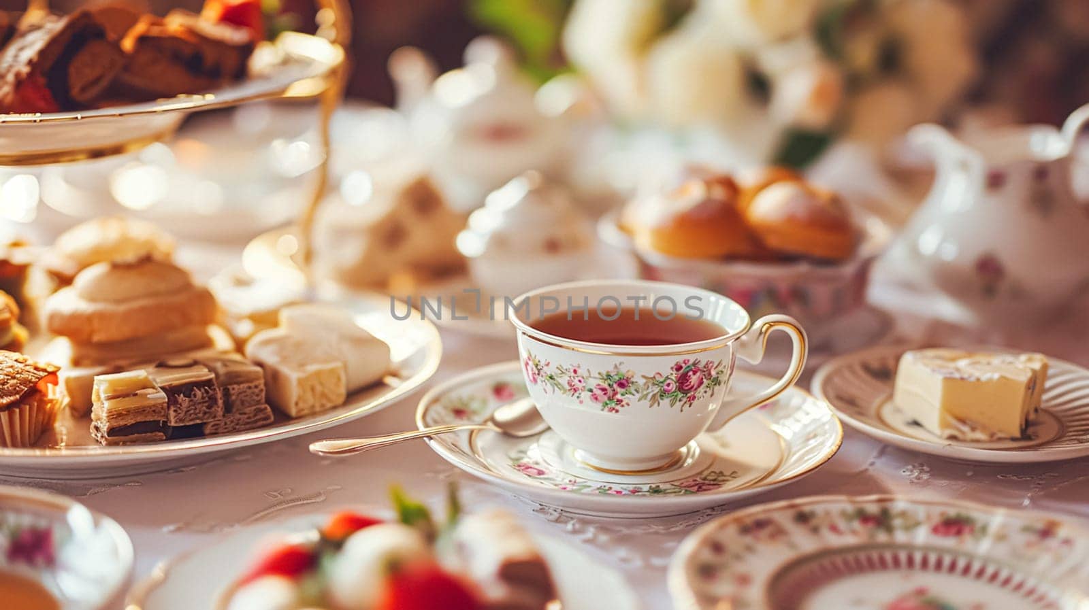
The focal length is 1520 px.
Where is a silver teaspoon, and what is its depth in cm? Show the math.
Position in the image: (498, 422)
Edges: (310, 450), (542, 417)
Apparent span = √((542 - 310)² + (450 - 417)²) = 234 px
True span ≈ 9.3 cm
Distance from the camera = focal length · true span / apparent span = 1520 · 9.3 / 234 = 60.4 cm
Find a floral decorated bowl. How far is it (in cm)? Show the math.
Position in the image: (770, 279)
Edges: (602, 241), (864, 290)
Apparent span = √((864 - 602)² + (290 - 241)²) = 267 px
True span ≈ 12.3 cm
Distance from the camera = focal length · true span / apparent span = 1520 · 12.3 / 267 = 70.0 cm
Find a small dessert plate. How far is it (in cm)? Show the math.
Position in the image: (655, 493)
Edges: (429, 444), (831, 457)
Apparent span = √((831 - 429)² + (457 - 444)²) = 402 px
True span ≈ 15.4 cm
Distance from the camera = focal length · true span / apparent span = 1520 · 15.4 / 402 = 58.2 cm
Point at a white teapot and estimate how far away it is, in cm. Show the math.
Position in the image: (477, 119)
Edges: (395, 54), (549, 171)
Apparent span = √((549 - 395)² + (171 - 54)²) = 193 px
True span ≈ 11.9 cm
Distance from the camera = focal length · true span / apparent span = 1520 · 11.9 / 193 = 93.7 cm
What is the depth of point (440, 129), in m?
0.927
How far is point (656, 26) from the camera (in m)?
0.892
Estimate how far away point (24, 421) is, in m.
0.574
